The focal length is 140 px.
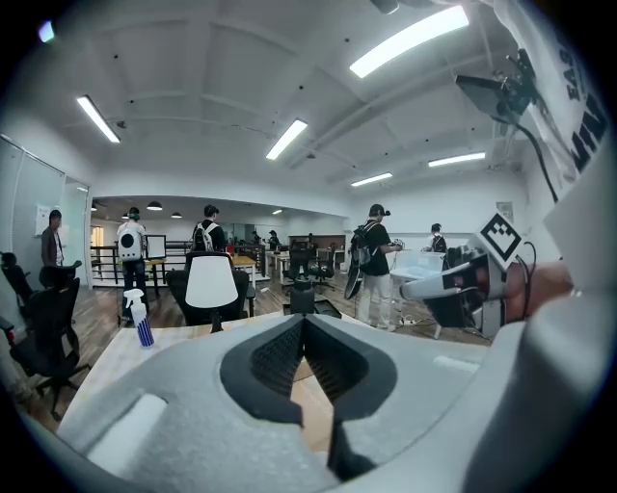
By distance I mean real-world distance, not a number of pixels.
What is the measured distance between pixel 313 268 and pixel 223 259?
279.0cm

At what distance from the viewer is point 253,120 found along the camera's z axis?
7.847ft

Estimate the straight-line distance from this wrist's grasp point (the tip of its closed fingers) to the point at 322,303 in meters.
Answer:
0.861

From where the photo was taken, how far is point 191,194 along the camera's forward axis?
2722 millimetres

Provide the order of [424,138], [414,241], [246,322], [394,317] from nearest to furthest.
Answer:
[246,322]
[394,317]
[424,138]
[414,241]

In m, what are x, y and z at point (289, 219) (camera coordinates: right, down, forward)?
(-0.567, -0.981, 5.488)

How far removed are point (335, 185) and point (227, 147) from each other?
367.6cm

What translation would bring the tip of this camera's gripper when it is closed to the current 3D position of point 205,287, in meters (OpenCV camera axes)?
(-0.376, 0.107, 0.363)

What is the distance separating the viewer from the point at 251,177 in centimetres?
346.8

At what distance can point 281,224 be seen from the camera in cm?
548.0

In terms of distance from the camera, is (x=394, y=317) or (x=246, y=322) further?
(x=394, y=317)

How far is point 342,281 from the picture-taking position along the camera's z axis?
13.288ft

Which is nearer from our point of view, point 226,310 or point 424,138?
point 226,310

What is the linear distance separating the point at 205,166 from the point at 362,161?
13.361ft

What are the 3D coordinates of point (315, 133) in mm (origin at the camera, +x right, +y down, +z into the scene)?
(248, -2467, 2759)

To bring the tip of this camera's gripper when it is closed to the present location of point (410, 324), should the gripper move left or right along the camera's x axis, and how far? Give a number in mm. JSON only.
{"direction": "right", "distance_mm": 1534}

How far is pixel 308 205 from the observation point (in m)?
4.424

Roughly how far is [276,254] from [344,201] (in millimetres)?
3269

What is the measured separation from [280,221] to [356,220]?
9.456ft

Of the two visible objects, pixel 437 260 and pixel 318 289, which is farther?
pixel 318 289

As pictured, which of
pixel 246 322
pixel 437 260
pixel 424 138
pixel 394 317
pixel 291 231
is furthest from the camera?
pixel 291 231

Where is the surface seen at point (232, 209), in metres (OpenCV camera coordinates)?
(-2.649, -1.307, 5.003)

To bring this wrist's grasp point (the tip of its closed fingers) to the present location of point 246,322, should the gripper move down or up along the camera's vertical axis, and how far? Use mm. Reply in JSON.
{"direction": "down", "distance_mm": 363}

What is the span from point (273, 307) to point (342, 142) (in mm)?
3840

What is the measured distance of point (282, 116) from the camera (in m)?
2.325

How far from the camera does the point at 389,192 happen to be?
4221mm

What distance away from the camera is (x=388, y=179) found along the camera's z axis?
4053 mm
